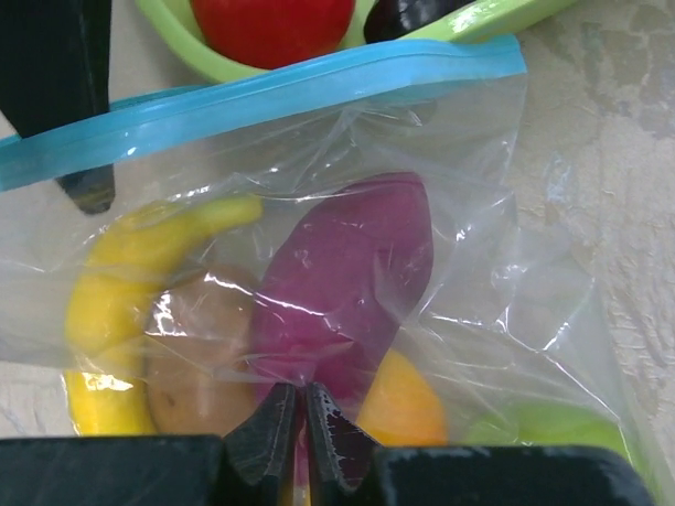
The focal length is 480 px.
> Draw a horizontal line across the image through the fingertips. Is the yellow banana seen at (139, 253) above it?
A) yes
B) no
A
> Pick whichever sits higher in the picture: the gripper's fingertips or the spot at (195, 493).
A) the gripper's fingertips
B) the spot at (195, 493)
A
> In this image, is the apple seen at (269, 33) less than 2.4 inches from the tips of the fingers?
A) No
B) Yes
A
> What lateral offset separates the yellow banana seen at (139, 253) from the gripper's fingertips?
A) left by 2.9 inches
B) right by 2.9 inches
A
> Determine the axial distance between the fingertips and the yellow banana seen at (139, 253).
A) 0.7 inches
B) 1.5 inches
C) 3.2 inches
C
